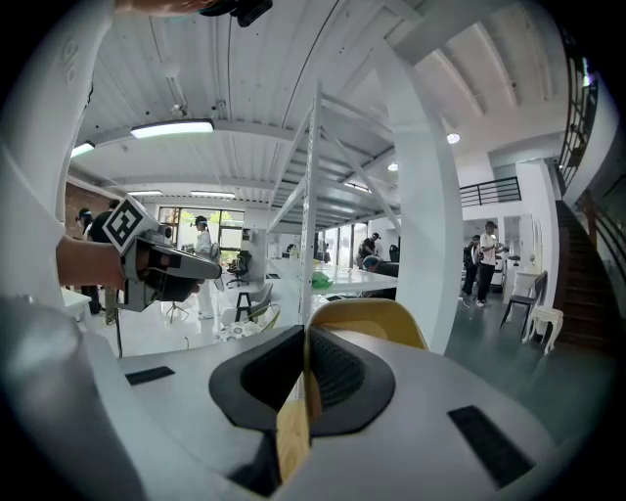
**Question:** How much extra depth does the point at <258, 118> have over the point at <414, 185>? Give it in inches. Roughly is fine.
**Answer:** 39

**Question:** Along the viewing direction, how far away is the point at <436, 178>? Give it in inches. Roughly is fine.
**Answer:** 18

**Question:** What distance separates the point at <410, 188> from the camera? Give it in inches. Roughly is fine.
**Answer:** 22

